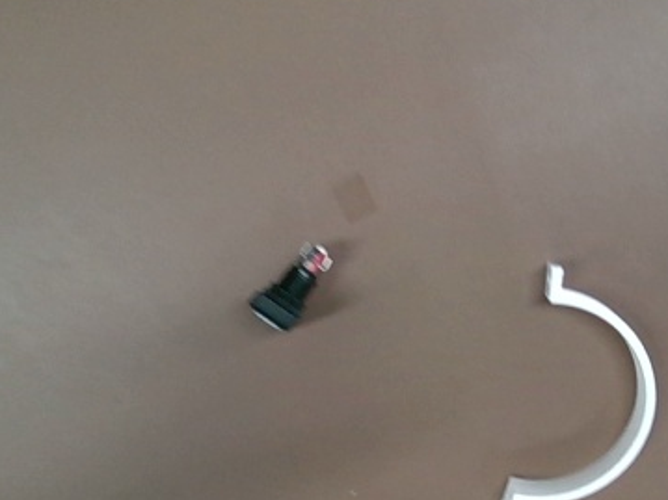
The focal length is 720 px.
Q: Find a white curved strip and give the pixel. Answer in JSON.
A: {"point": [646, 398]}
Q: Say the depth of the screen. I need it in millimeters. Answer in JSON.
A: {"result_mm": null}
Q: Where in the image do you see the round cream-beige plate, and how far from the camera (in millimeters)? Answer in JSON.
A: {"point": null, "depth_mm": null}
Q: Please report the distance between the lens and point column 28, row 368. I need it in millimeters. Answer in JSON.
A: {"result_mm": 558}
